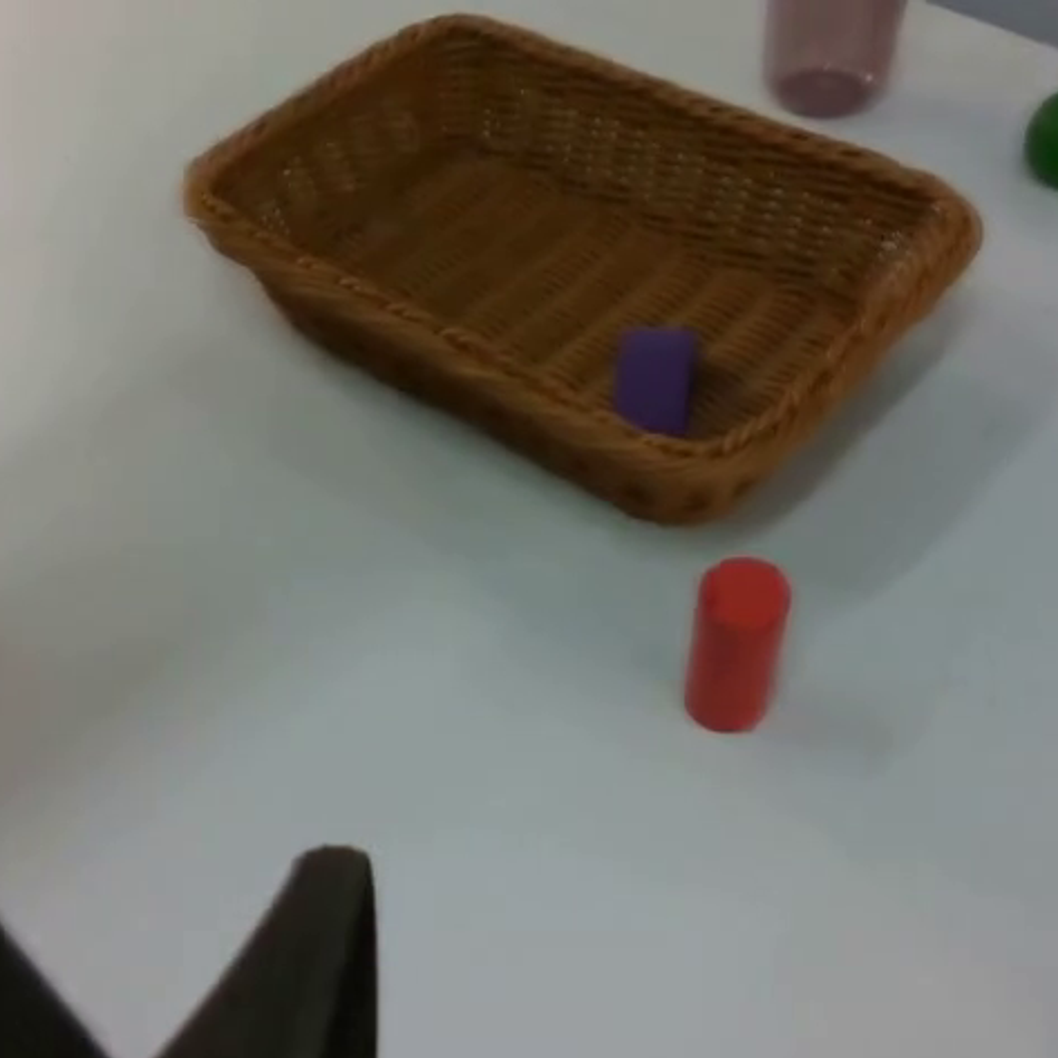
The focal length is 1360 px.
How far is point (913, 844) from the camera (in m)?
0.43
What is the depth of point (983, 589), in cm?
49.7
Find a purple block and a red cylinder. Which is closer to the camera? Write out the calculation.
Purple block: pixel (656, 376), depth ≈ 53.2 cm
Red cylinder: pixel (737, 645), depth ≈ 42.4 cm
Comparison: 42.4 < 53.2
Closer to the camera: red cylinder
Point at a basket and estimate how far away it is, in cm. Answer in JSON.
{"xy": [417, 341], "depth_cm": 51.9}
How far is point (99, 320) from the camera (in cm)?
63.5
